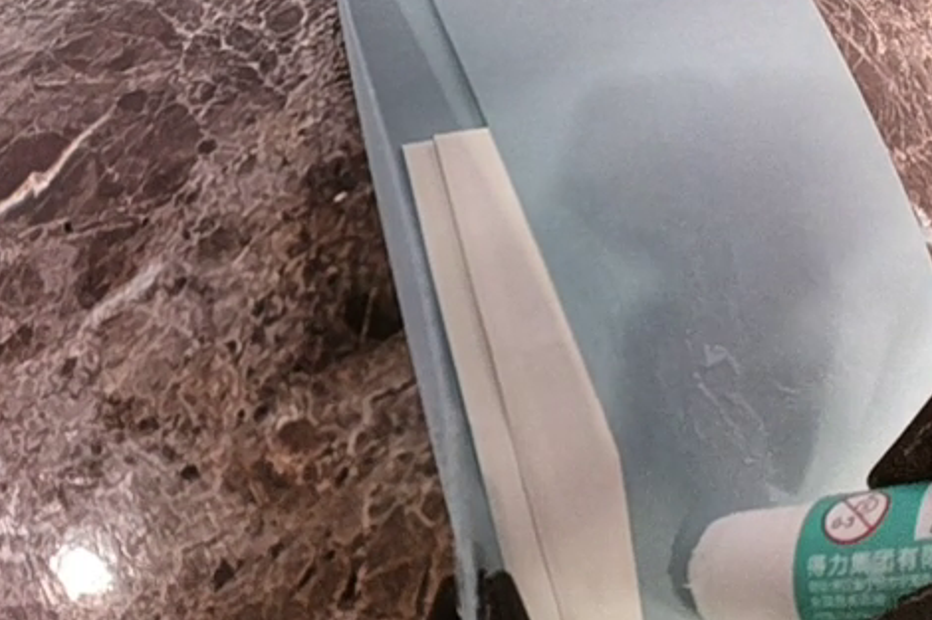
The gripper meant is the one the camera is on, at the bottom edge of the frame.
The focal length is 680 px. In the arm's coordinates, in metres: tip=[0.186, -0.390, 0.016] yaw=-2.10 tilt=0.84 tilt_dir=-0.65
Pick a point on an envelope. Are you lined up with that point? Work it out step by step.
Envelope: at (659, 82)
Spot straight below the gripper: (475, 599)
Gap right in the picture ≈ 0.040 m
Gap up in the picture ≈ 0.098 m
Picture right, in the arm's axes = (cos(yaw), sin(yaw)) = (cos(-2.10), sin(-2.10)) = (-0.505, -0.863)
Picture up, in the arm's axes = (-sin(yaw), cos(yaw)) = (0.863, -0.505)
Move = gap right × picture right + gap up × picture up = 0.040 × (-0.505, -0.863) + 0.098 × (0.863, -0.505) = (0.064, -0.084) m
Goal = tip + move = (0.186, -0.390) + (0.064, -0.084) = (0.250, -0.474) m
Distance to move = √(0.064² + (-0.084)²) = 0.106 m
Lined up (within 0.02 m)? 0.106 ≥ 0.02, so no
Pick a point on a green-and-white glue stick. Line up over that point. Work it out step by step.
Green-and-white glue stick: at (808, 571)
Spot straight below the gripper: (475, 599)
Gap right in the picture ≈ 0.041 m
Gap up in the picture ≈ 0.002 m
Picture right, in the arm's axes = (cos(yaw), sin(yaw)) = (cos(-2.10), sin(-2.10)) = (-0.505, -0.863)
Picture up, in the arm's axes = (-sin(yaw), cos(yaw)) = (0.863, -0.505)
Move = gap right × picture right + gap up × picture up = 0.041 × (-0.505, -0.863) + 0.002 × (0.863, -0.505) = (-0.019, -0.036) m
Goal = tip + move = (0.186, -0.390) + (-0.019, -0.036) = (0.167, -0.426) m
Distance to move = √((-0.019)² + (-0.036)²) = 0.041 m
Already lined up (within 0.02 m)? 0.041 ≥ 0.02, so no
